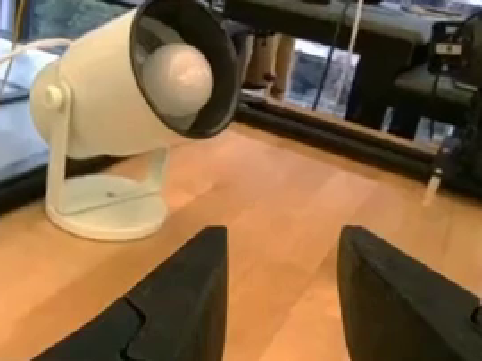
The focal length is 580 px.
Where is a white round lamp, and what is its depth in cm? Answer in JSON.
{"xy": [138, 93], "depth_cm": 39.1}
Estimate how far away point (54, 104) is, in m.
0.433
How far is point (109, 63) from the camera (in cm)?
40.2
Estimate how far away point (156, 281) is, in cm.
8.0
